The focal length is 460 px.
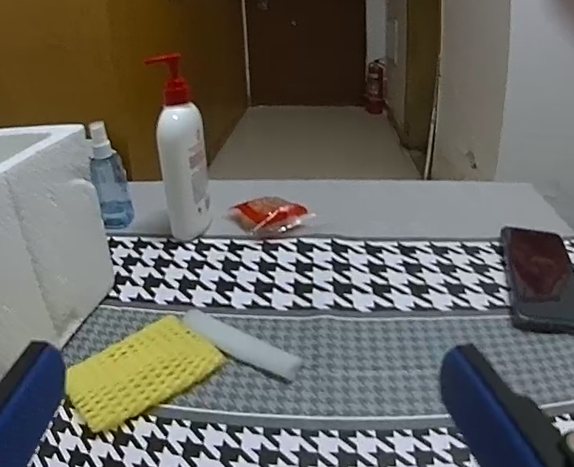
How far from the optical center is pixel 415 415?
286mm

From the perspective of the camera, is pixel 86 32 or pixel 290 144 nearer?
pixel 86 32

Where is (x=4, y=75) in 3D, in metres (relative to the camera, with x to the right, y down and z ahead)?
(-1.087, -0.612, 1.429)

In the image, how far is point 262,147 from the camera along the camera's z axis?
304.2cm

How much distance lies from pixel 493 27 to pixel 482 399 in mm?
1531

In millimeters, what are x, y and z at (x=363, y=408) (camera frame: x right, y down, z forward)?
(54, 121, 293)

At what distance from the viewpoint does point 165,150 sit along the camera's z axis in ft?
1.453

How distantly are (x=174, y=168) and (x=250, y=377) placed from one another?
234mm

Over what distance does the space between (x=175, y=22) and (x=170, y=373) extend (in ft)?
6.755

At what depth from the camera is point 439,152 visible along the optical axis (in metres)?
2.090

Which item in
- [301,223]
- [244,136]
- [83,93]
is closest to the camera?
[301,223]

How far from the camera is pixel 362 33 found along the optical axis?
361.6cm

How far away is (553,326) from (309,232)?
27.9 cm

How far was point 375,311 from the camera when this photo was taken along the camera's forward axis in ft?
1.264

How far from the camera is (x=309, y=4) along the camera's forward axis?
3.530m

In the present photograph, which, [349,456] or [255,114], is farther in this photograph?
[255,114]

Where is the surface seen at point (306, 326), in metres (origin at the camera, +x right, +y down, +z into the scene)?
(0.016, 0.078, 0.372)

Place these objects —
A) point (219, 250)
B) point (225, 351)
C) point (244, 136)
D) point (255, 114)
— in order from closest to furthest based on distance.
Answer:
1. point (225, 351)
2. point (219, 250)
3. point (244, 136)
4. point (255, 114)

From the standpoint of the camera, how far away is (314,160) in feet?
9.193

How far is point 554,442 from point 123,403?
0.275 metres

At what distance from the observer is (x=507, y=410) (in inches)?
3.23

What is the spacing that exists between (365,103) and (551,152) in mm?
2656

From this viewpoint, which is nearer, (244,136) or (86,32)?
(86,32)
